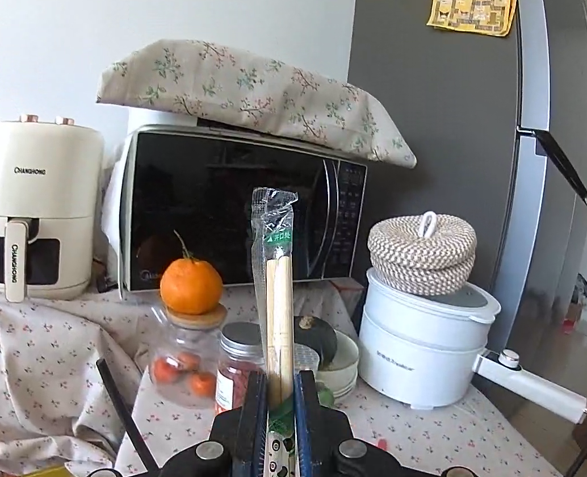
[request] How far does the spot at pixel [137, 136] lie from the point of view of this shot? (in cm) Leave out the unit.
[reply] 44.8
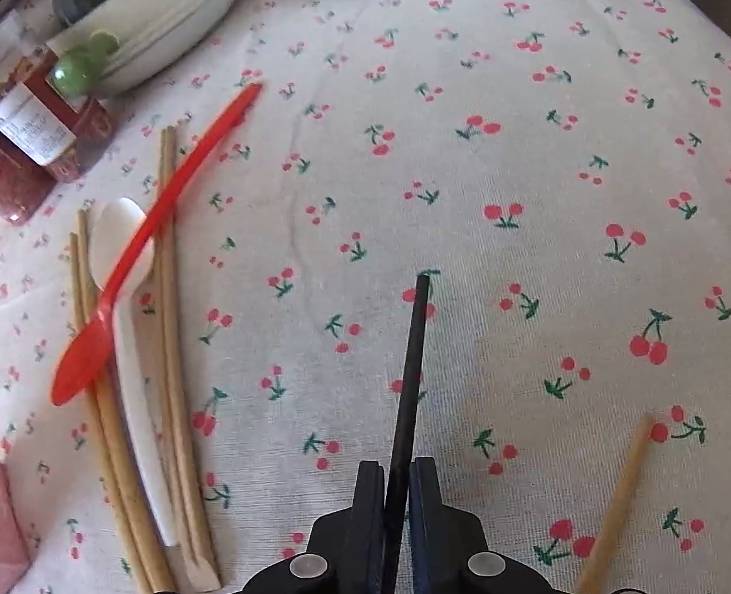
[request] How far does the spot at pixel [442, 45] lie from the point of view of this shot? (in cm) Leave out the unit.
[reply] 21.0
